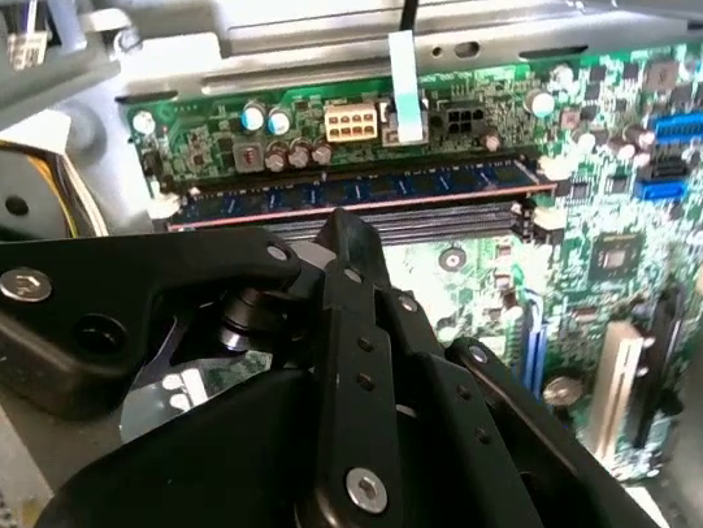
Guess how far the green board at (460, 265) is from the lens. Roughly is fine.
23 centimetres

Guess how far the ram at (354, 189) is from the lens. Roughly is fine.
19 centimetres

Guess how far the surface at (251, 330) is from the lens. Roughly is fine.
11 centimetres

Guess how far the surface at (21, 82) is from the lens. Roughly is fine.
13 centimetres

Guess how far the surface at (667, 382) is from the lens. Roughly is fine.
27 centimetres

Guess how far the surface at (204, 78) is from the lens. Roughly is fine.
19 centimetres

